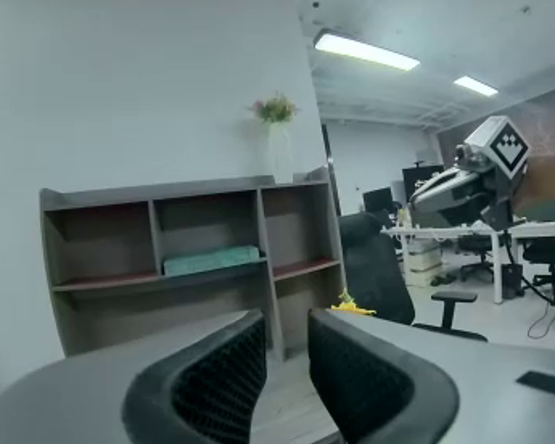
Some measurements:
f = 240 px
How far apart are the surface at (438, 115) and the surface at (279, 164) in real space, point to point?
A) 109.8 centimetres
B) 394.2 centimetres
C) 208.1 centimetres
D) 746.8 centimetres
B

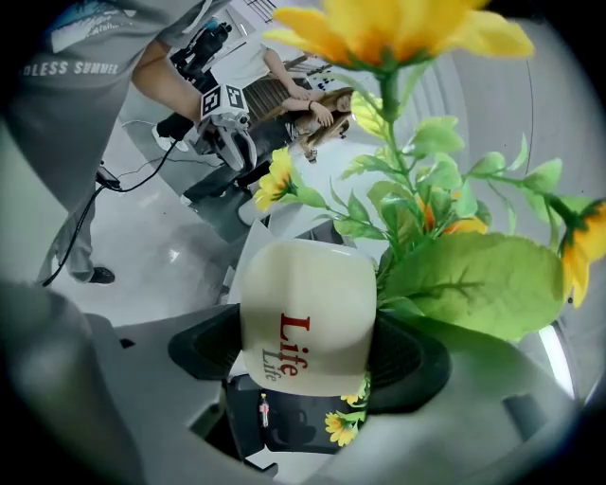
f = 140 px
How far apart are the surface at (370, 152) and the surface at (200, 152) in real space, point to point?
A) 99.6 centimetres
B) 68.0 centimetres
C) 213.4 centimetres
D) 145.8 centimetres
C

